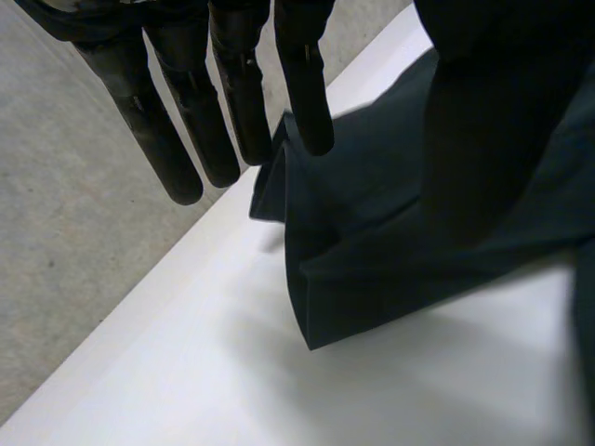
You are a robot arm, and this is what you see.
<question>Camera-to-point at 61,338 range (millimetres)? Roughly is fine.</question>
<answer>I'd say 478 mm.</answer>
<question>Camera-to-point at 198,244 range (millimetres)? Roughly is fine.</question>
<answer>I'd say 496 mm.</answer>
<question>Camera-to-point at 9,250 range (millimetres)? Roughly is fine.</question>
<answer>I'd say 445 mm.</answer>
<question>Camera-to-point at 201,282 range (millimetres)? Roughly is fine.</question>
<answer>I'd say 408 mm.</answer>
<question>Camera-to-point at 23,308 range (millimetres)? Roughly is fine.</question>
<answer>I'd say 455 mm.</answer>
